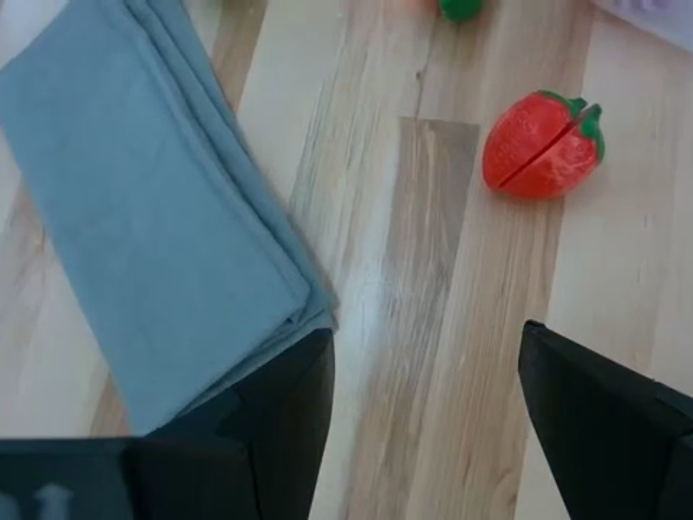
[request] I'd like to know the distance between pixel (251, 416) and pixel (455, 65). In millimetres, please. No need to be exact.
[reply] 217 mm
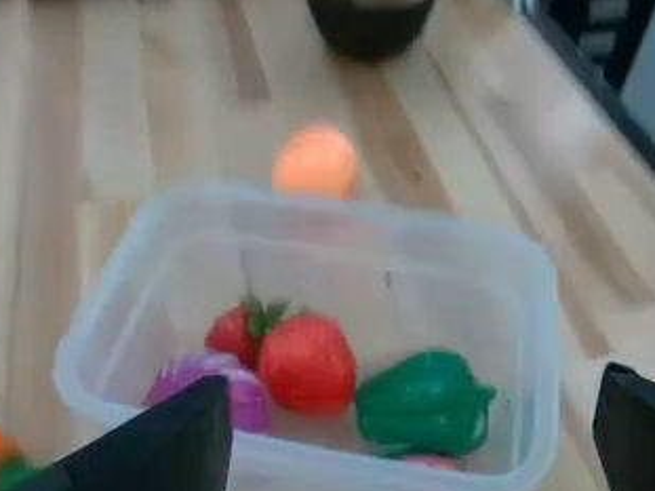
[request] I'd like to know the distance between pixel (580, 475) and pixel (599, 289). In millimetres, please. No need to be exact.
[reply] 118 mm
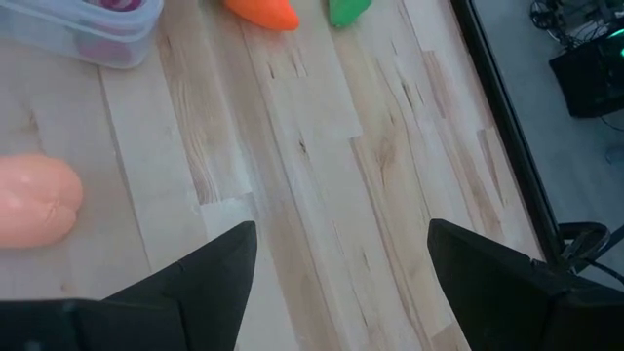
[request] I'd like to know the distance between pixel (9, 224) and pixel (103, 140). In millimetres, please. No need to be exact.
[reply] 82 mm
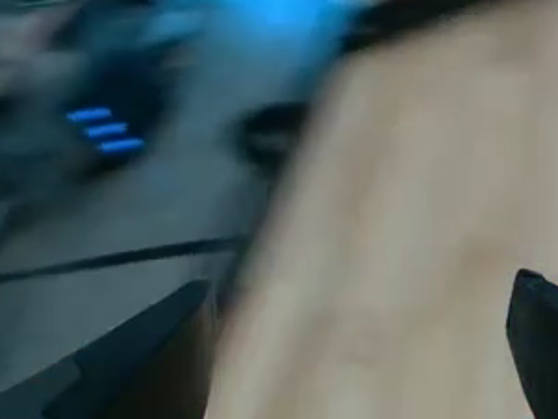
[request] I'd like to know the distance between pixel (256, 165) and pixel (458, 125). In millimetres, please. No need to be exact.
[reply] 222 mm
